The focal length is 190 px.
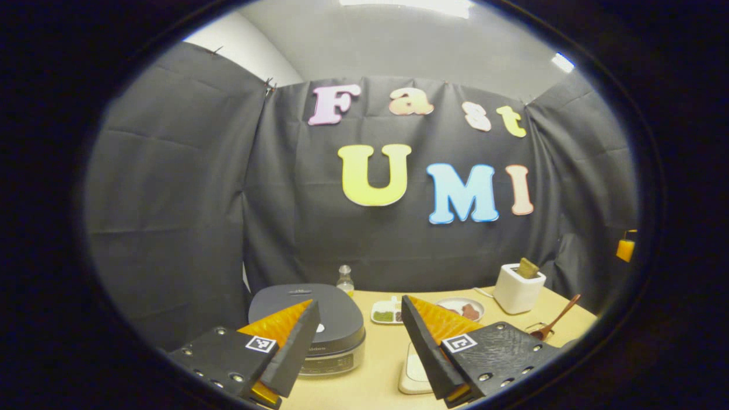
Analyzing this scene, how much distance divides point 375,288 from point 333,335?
2.073 feet

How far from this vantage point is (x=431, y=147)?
0.876 m

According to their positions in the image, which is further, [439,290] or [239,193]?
[239,193]

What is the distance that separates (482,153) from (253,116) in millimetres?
1403

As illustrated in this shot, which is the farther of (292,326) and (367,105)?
(367,105)

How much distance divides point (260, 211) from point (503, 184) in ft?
4.341

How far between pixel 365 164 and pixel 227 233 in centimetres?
82.2

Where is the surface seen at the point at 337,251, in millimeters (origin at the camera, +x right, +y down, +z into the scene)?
(-127, 251, 860)

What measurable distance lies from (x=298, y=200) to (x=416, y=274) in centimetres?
71.3

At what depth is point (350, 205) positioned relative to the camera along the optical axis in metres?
0.872

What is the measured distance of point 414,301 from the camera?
0.440 ft

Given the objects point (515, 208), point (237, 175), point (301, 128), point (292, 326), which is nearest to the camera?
point (292, 326)

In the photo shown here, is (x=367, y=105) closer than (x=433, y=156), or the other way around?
(x=433, y=156)

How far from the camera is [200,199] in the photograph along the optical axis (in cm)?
62.4

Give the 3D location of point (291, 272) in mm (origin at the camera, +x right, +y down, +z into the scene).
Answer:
(-384, 407, 876)

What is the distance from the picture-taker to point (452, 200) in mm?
815

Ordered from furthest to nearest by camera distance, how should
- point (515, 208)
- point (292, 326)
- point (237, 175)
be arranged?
point (237, 175) → point (515, 208) → point (292, 326)

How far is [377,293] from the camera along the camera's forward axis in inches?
28.34

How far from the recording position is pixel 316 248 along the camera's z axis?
86.9cm

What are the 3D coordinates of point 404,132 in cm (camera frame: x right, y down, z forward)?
(21.4, -44.0, 90.7)

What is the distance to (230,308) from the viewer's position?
0.655 metres

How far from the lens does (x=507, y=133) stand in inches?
32.84

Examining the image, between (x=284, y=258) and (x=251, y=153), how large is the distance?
0.731 metres
